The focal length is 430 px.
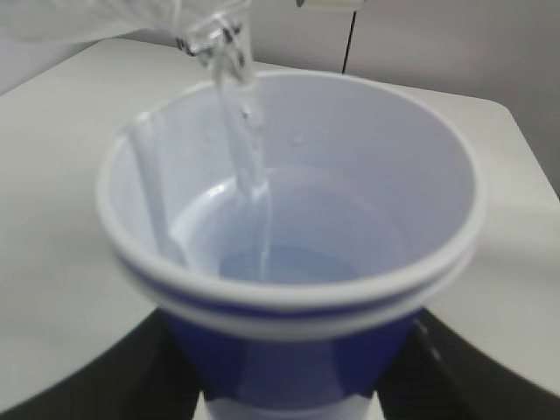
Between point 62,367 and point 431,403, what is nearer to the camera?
point 431,403

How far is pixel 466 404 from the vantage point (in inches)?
2.49

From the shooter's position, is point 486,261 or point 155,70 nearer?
point 486,261

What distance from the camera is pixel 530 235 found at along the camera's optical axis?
0.380m

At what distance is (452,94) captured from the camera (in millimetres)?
596

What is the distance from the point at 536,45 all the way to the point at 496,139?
5.30 inches

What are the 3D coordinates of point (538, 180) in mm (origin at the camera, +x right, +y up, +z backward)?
(272, 16, -457)

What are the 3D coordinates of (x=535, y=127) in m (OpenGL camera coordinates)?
(0.351, 0.094, -0.598)

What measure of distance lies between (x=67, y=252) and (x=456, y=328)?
27.3 cm

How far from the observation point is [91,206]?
1.150 ft

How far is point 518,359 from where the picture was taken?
0.910 feet

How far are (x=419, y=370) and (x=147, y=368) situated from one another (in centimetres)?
4.9

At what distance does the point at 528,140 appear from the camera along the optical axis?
610 mm

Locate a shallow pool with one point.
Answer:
(280, 262)

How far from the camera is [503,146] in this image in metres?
0.509

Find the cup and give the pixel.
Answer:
(289, 349)

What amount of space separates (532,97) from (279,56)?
34.4 centimetres

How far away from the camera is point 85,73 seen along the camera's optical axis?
560 millimetres

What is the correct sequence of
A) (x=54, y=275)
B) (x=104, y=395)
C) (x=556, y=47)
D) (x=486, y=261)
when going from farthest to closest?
(x=556, y=47) → (x=486, y=261) → (x=54, y=275) → (x=104, y=395)
